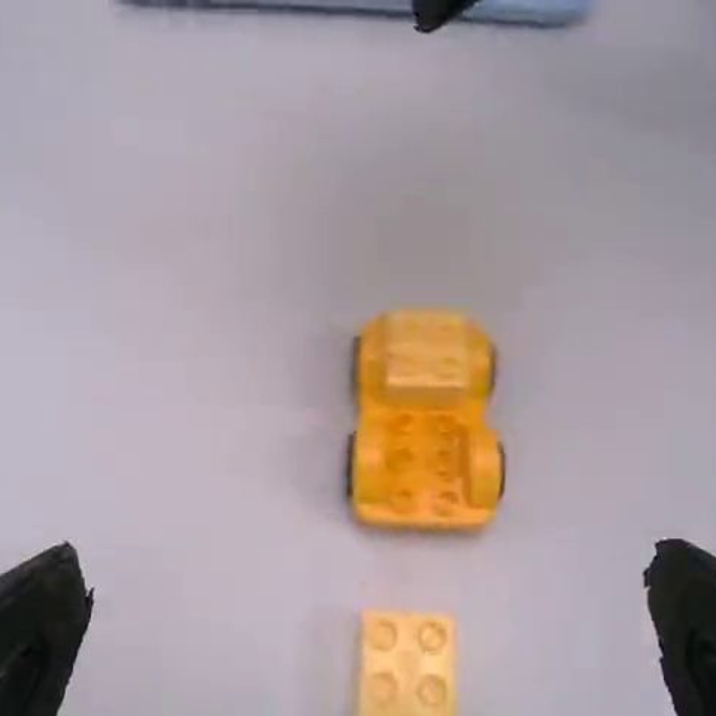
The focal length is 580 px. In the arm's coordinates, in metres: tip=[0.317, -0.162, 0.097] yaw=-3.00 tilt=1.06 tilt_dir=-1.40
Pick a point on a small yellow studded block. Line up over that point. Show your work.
Small yellow studded block: pixel (409, 654)
Where the gripper would land: (391, 666)
Offset right in the image ≈ 0.007 m
Offset up in the image ≈ 0.003 m
Image right, in the arm's axes = (cos(yaw), sin(yaw)) = (cos(-3.00), sin(-3.00)) = (-0.990, -0.141)
Image up, in the arm's axes = (-sin(yaw), cos(yaw)) = (0.141, -0.990)
Move = offset right × image right + offset up × image up = 0.007 × (-0.990, -0.141) + 0.003 × (0.141, -0.990) = (-0.007, -0.004) m
Target = tip + move = (0.317, -0.162) + (-0.007, -0.004) = (0.310, -0.166) m
Distance to move = √((-0.007)² + (-0.004)²) = 0.008 m
Lined up before the move (within 0.02 m)? 0.008 < 0.02, so yes
